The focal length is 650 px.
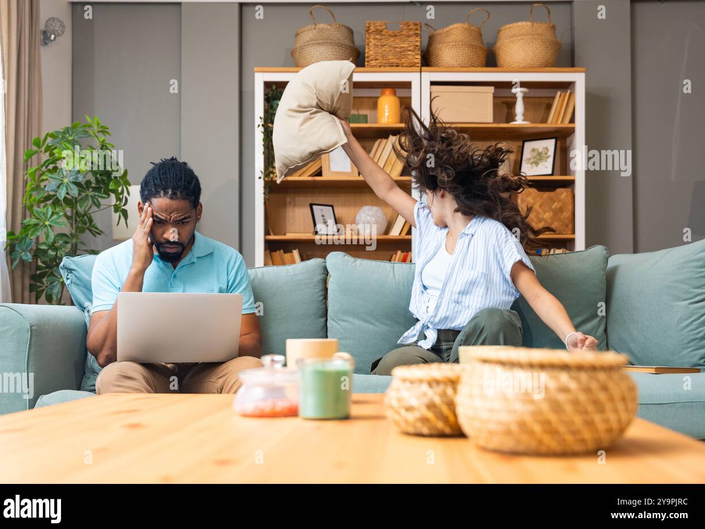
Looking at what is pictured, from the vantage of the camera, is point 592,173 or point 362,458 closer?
point 362,458

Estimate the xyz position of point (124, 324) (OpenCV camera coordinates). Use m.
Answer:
(-0.57, 0.15, 1.62)

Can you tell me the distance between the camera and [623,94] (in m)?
4.31

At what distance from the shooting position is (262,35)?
14.3ft

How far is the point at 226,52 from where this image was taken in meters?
4.28

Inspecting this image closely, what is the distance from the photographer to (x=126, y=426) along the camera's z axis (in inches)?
32.5

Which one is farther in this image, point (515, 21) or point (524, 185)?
point (515, 21)

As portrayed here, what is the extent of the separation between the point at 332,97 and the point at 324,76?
0.07 metres

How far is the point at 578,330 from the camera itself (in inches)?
89.7

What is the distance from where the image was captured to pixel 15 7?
3481mm

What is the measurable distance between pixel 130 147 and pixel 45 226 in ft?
4.31

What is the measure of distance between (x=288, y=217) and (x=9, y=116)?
67.5 inches

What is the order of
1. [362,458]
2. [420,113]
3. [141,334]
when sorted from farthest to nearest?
[420,113] > [141,334] > [362,458]

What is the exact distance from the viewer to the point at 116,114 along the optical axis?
14.3ft

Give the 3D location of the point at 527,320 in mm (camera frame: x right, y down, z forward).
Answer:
(606, 193, 2261)

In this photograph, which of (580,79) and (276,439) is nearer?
(276,439)

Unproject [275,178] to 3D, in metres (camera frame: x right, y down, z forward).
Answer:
(-0.48, -0.53, 4.02)

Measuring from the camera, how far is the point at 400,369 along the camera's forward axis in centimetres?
76

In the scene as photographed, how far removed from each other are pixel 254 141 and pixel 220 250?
2.26 meters

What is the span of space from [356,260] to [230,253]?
0.47 metres

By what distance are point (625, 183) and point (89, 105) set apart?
360 centimetres

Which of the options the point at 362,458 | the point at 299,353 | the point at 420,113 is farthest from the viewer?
the point at 420,113

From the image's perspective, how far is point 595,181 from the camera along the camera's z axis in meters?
4.29
